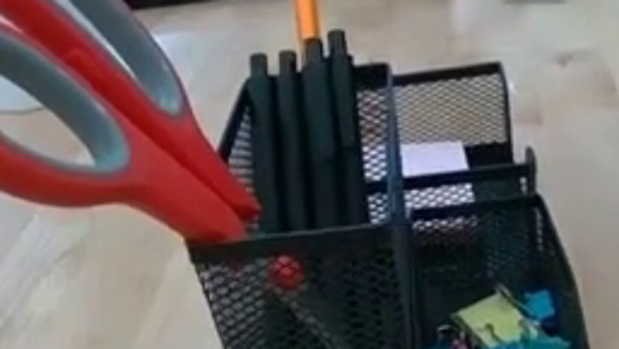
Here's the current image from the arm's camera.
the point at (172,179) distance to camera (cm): 20.8
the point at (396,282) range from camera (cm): 20.9
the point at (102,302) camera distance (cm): 37.0
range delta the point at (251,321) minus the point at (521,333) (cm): -6.5
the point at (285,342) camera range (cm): 21.8
